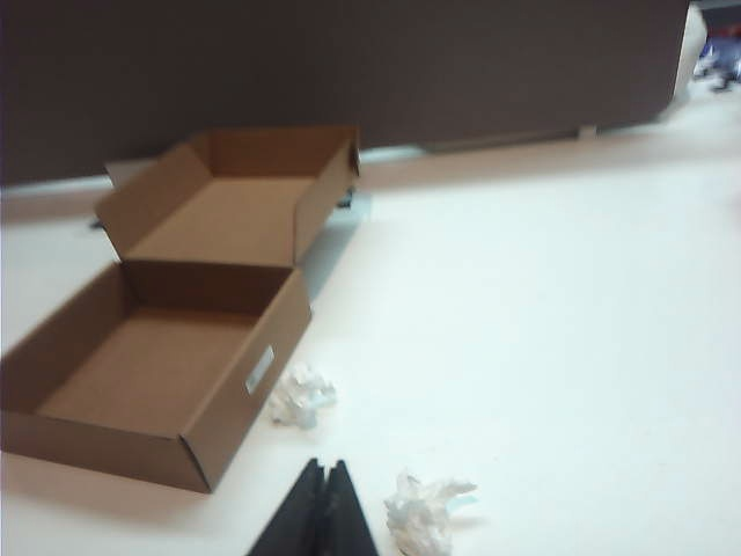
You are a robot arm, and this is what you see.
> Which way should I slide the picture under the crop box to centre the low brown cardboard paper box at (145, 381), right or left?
right
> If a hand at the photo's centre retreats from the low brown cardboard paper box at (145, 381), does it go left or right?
right
